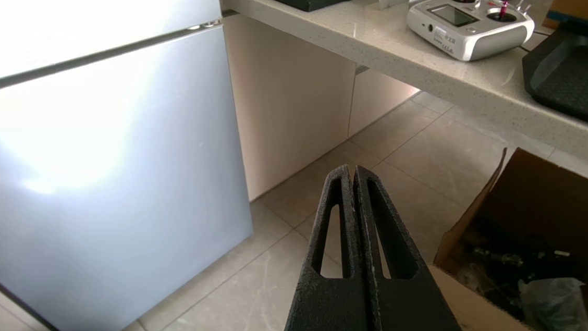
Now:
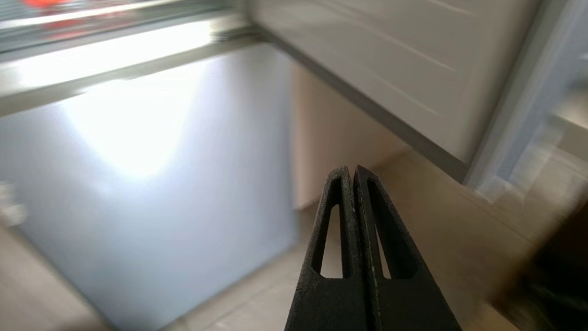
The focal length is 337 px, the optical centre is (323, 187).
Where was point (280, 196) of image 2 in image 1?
[231, 187]
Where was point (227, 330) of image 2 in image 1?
[190, 325]
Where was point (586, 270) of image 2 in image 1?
[517, 230]
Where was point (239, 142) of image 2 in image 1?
[184, 134]
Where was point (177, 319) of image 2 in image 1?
[136, 320]
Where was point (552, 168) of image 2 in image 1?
[486, 143]
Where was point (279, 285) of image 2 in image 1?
[239, 275]
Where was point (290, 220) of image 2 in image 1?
[246, 211]
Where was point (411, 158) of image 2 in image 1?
[358, 143]
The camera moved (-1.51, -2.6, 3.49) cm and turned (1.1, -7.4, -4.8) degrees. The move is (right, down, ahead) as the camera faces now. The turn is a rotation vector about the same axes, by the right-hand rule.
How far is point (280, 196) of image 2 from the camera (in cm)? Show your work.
In image 1: (231, 187)
Lens distortion: small
Without the rotation = (231, 187) rotated by (-1.1, 7.4, 4.8) degrees = (276, 188)
Disparity in y = 188 - 196 = -8 px, too small to triangulate
Depth ≈ 102.1 cm
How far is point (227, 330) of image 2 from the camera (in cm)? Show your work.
In image 1: (190, 325)
Lens distortion: small
Without the rotation = (190, 325) rotated by (-1.1, 7.4, 4.8) degrees = (227, 317)
Disparity in y = 317 - 330 = -13 px
Pixels from centre = 317 - 187 = 130 px
Depth = (focal length × move down - pixels from centre × move ahead) / disparity = (337 × (-2.6) - 130 × 3.49) / (-13) = (-876.2 - 453.7) / (-13) = -1329.9 / (-13) = 102.3 cm
